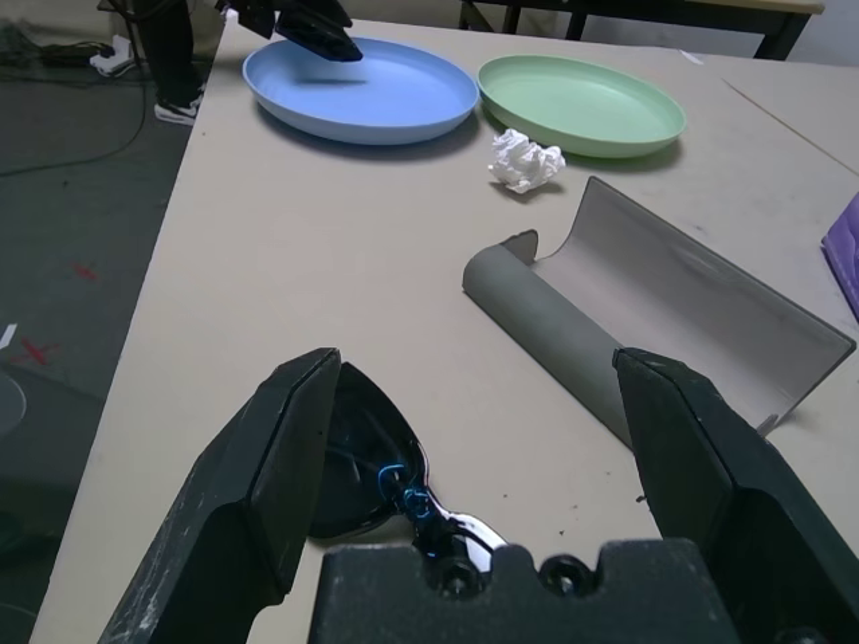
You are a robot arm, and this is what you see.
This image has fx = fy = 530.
(1) From this photo, how wide is the tissue @ (524, 167)?
1: 3 inches
2: 2 inches
Solution: 2
